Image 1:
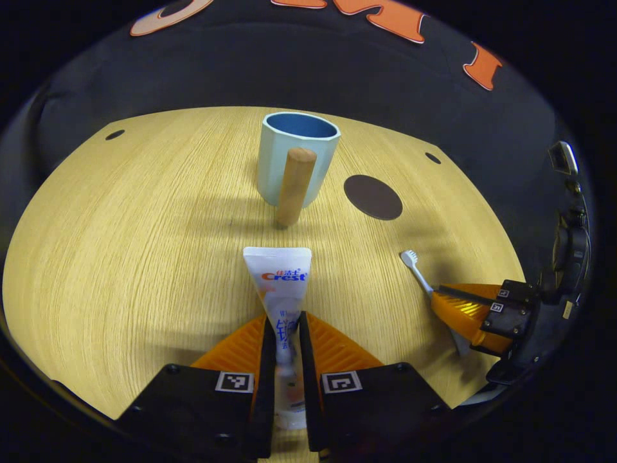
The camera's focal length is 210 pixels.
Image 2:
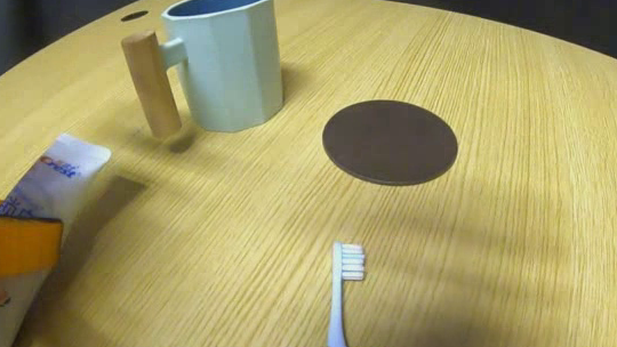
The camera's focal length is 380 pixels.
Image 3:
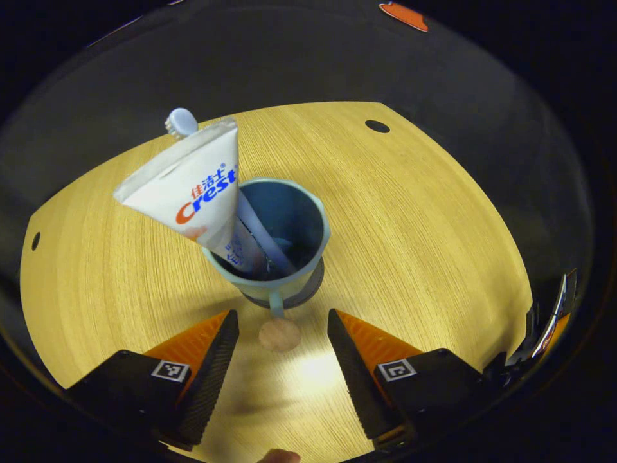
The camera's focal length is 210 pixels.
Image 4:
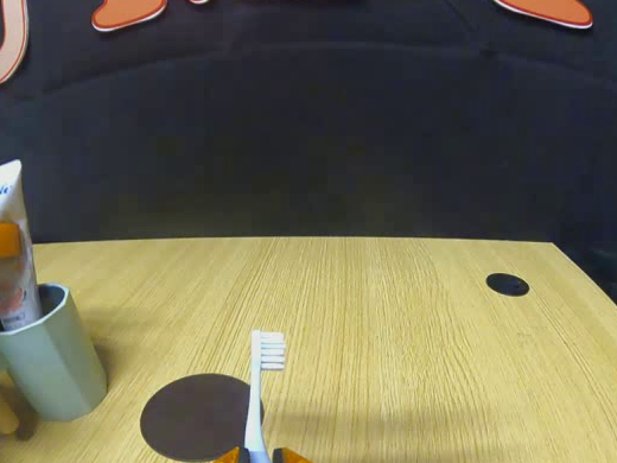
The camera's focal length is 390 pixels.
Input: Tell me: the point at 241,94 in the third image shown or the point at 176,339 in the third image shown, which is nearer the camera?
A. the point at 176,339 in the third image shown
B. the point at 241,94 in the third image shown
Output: A
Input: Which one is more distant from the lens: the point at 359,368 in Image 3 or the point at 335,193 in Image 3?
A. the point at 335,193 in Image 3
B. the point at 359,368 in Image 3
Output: A
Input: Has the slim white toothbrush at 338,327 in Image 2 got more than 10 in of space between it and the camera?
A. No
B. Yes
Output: A
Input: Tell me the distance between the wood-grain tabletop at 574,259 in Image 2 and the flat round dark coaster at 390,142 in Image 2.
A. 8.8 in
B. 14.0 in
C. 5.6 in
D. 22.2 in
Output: C
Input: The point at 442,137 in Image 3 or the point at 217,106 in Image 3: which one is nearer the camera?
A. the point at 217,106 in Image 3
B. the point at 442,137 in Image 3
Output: A
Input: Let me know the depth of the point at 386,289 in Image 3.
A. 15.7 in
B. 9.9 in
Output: B
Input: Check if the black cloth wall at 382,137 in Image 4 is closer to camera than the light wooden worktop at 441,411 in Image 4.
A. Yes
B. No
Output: B
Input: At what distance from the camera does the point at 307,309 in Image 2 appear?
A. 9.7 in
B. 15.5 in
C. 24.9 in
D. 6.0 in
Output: D
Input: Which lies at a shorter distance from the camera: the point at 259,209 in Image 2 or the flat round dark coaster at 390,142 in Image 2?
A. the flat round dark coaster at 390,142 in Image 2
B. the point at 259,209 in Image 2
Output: B
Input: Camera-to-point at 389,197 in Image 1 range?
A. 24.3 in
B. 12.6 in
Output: B
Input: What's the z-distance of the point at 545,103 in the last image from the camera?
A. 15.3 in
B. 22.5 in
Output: A
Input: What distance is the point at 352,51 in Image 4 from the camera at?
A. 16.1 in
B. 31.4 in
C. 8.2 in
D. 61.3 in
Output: A
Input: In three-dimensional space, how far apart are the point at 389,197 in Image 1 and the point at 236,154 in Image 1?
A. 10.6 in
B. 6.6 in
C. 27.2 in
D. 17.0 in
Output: A
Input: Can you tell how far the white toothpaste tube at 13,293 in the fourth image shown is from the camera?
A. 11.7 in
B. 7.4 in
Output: B
